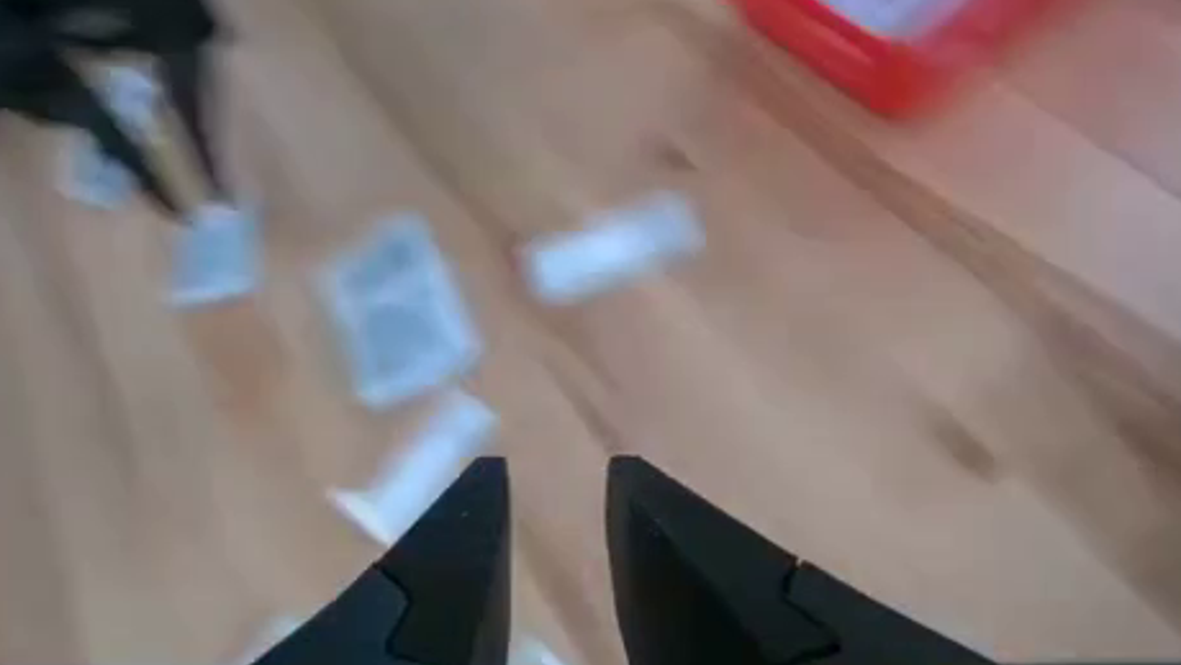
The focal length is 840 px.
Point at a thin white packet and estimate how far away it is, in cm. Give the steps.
Position in the image: (589, 260)
Opposite edges: (530, 281), (695, 217)
Size in pixels = √((695 − 530)² + (281 − 217)²) = 177 px
Real size ≈ 6.5 cm
Depth = focal length × real size ÷ size in pixels = 840 × 6.5 ÷ 177 = 30.8 cm
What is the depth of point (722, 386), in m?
0.273
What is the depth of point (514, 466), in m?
0.293
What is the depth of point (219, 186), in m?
0.301
